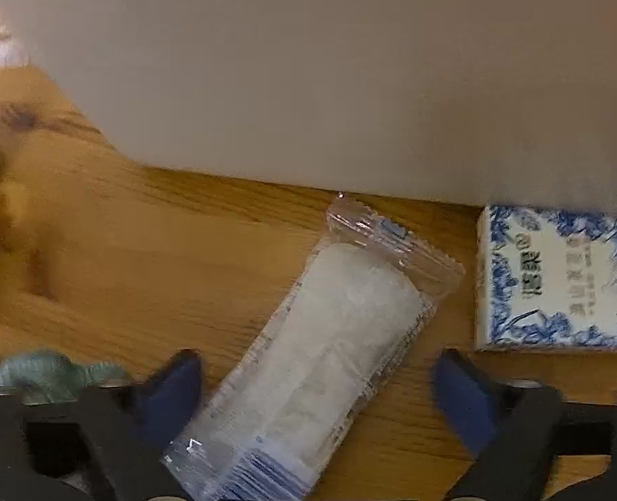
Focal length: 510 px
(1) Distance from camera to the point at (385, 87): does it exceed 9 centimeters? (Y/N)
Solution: Y
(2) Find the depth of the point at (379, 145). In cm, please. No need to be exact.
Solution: 14
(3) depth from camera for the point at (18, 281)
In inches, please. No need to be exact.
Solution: 8
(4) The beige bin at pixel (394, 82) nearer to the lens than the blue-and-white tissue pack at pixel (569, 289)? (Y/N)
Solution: Y
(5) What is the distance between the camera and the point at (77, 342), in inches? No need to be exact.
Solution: 7
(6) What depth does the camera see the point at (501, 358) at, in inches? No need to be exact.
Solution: 6
